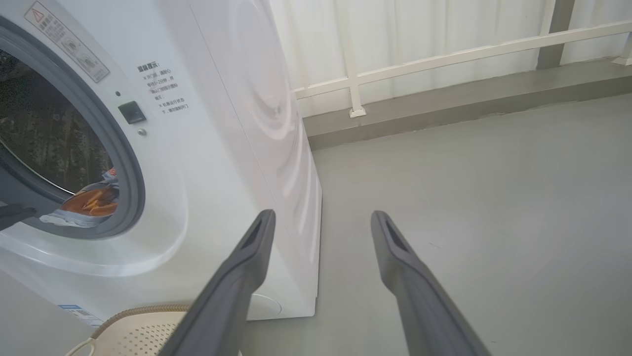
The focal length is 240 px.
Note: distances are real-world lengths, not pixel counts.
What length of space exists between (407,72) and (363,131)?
12.76 inches

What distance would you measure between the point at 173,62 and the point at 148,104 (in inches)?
2.13

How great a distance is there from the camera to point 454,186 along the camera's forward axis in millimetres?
728

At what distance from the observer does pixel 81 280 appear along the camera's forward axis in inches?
18.28

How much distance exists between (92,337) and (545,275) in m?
0.890

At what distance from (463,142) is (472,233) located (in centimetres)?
45.7

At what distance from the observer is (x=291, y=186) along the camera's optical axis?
0.476 meters

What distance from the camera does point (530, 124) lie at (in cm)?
87.3

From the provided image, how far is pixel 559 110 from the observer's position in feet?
2.921

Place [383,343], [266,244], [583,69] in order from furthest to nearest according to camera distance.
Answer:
[583,69], [383,343], [266,244]

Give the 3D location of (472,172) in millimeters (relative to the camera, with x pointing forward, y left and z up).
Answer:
(757, -488, 85)

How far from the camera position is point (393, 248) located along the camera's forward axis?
83 mm

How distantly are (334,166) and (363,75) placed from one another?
452 millimetres

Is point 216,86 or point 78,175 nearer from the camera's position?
point 216,86

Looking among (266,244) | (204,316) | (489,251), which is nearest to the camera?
(204,316)

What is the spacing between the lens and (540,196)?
615mm

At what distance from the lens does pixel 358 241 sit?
66.3 centimetres

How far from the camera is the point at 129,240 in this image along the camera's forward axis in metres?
0.408

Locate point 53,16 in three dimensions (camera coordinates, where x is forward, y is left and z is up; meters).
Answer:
(0.211, 0.250, 0.174)

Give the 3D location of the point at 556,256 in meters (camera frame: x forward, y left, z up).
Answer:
(0.488, -0.498, -0.118)

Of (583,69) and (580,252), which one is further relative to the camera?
(583,69)

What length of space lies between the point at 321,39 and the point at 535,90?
2.942ft

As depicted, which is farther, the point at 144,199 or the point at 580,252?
the point at 580,252
